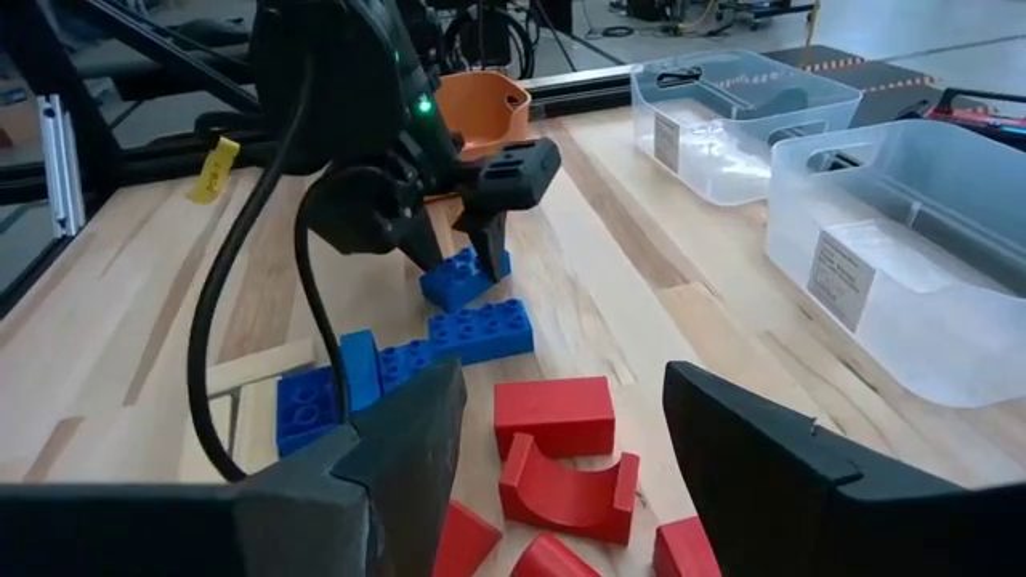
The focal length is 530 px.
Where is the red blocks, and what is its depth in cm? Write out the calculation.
Location: (553, 420)
Opposite edges: (494, 422), (614, 415)
Span in pixels = sqrt((614 - 494)^2 + (422 - 415)^2) = 120 px
Physical span: about 5.9 cm
Distance = focal length * physical span / span in pixels = 530 * 5.9 / 120 = 26.1 cm
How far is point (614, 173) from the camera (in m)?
0.539
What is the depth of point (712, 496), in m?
0.087
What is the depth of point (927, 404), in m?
0.284
